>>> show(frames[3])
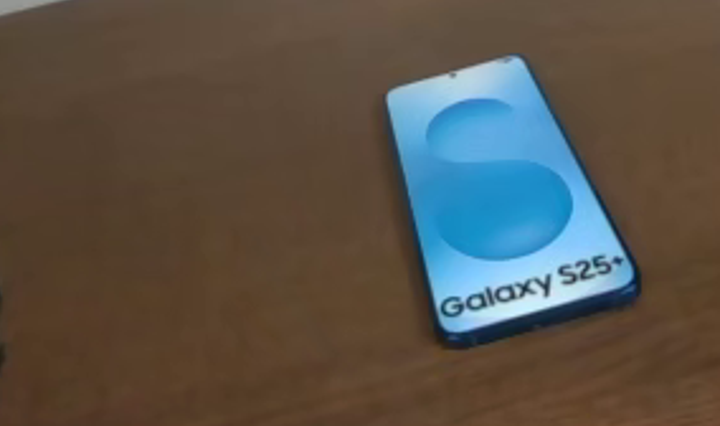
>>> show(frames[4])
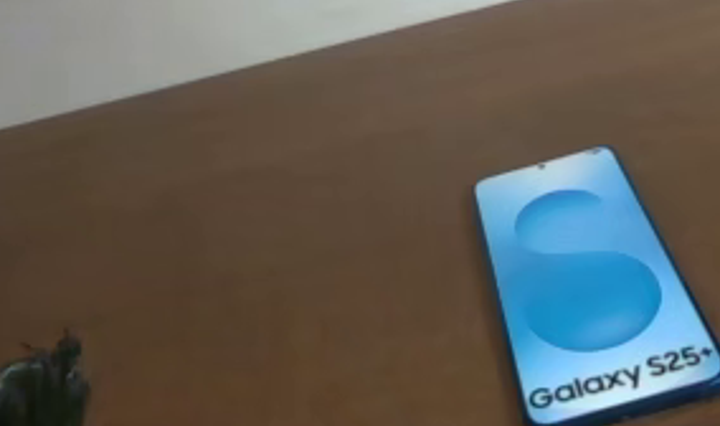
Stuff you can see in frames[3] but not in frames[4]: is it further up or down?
Down.

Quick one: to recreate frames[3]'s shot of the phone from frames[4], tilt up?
No.

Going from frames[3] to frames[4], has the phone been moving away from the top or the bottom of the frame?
The top.

